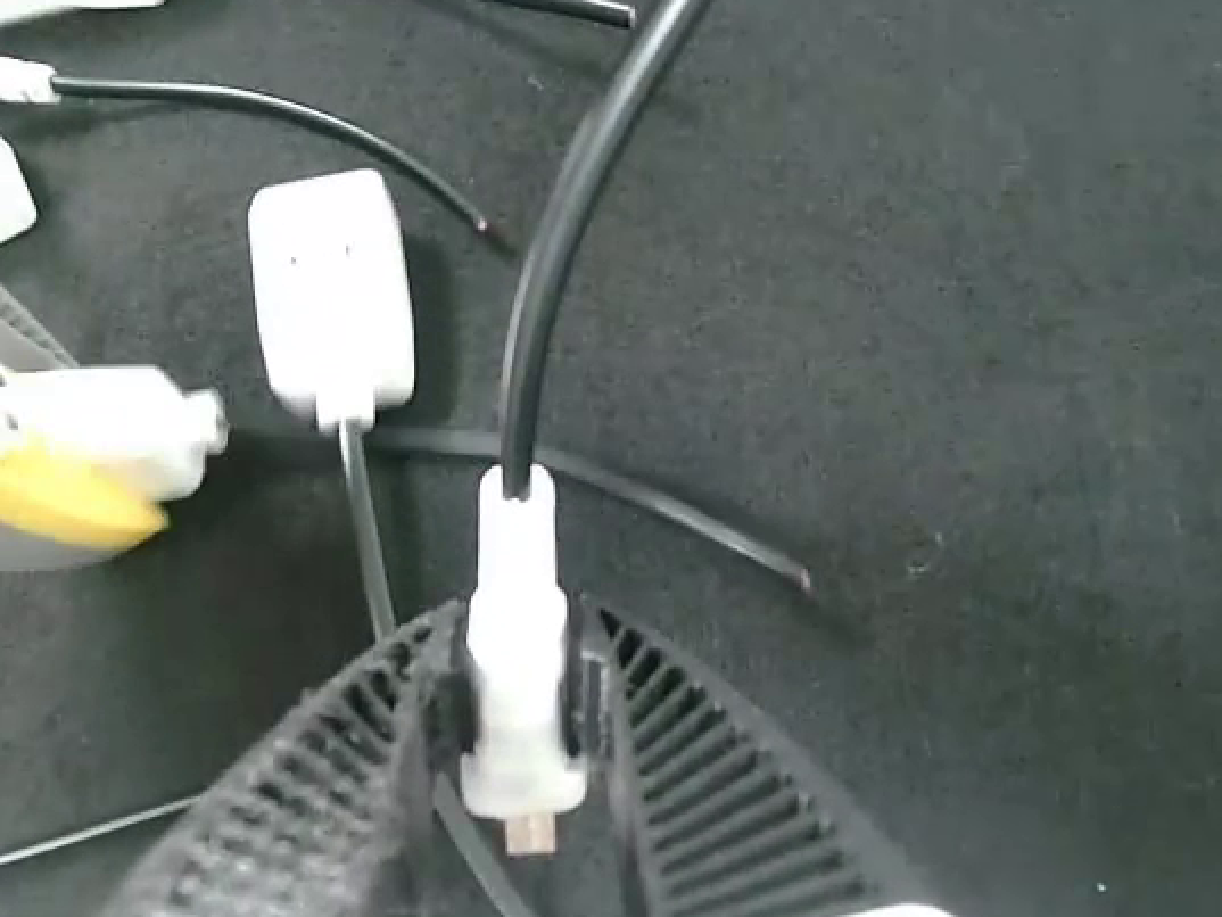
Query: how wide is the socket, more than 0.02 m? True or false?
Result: True
